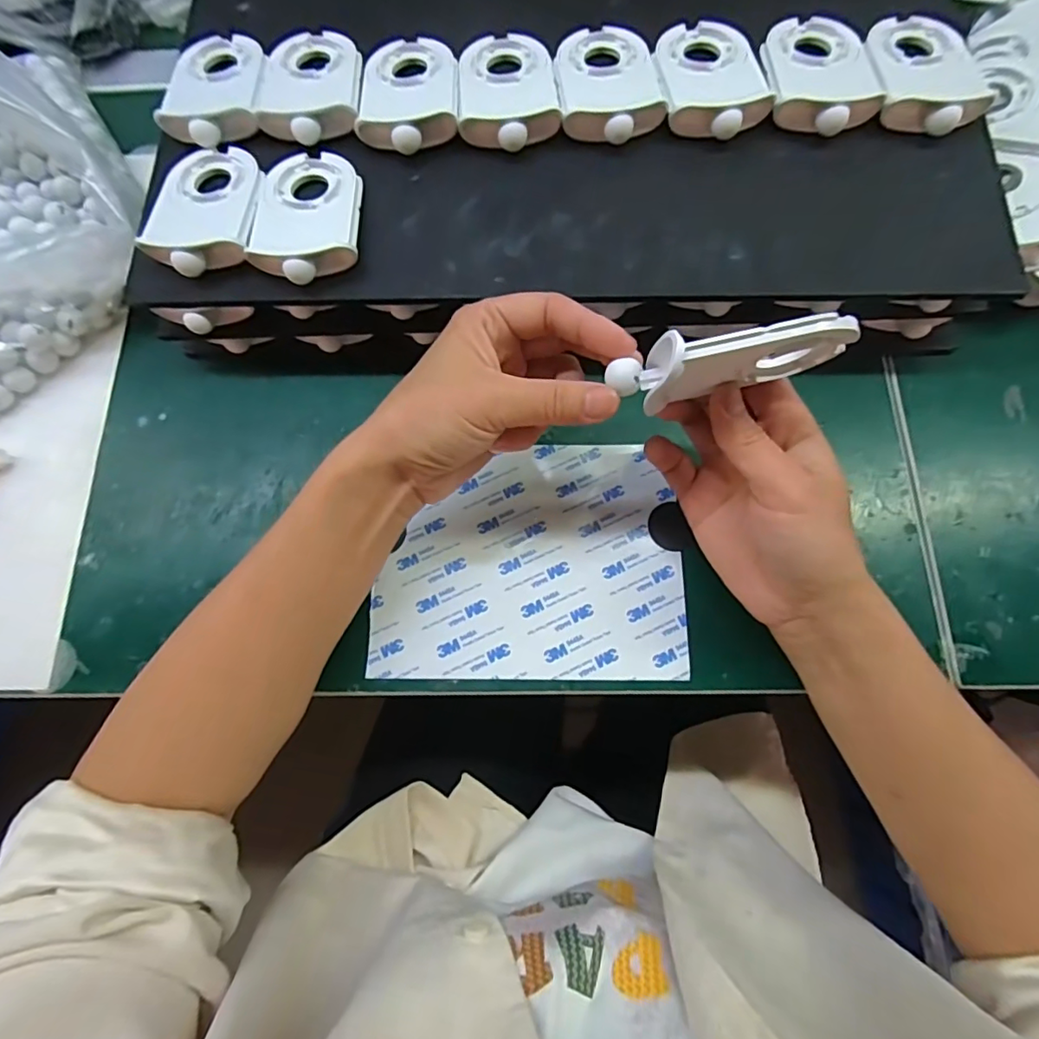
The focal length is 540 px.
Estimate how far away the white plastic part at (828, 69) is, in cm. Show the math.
Edge pixels: (768, 82), (879, 83)
Actual size ≈ 6.4 cm
Size in pixels = √((879 - 768)² + (83 - 82)²) = 111 px
Distance = focal length · actual size / size in pixels = 540 · 6.4 / 111 = 31.1 cm
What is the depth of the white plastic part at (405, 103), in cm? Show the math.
Edge pixels: (405, 40), (405, 154)
Actual size ≈ 6.9 cm
Size in pixels = 154 - 40 = 114 px
Distance = focal length · actual size / size in pixels = 540 · 6.9 / 114 = 32.7 cm
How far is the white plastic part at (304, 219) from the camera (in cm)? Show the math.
Edge pixels: (303, 153), (303, 285)
Actual size ≈ 7.4 cm
Size in pixels = 285 - 153 = 132 px
Distance = focal length · actual size / size in pixels = 540 · 7.4 / 132 = 30.3 cm
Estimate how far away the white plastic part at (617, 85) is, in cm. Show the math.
Edge pixels: (610, 26), (610, 144)
Actual size ≈ 6.8 cm
Size in pixels = 144 - 26 = 118 px
Distance = focal length · actual size / size in pixels = 540 · 6.8 / 118 = 31.1 cm
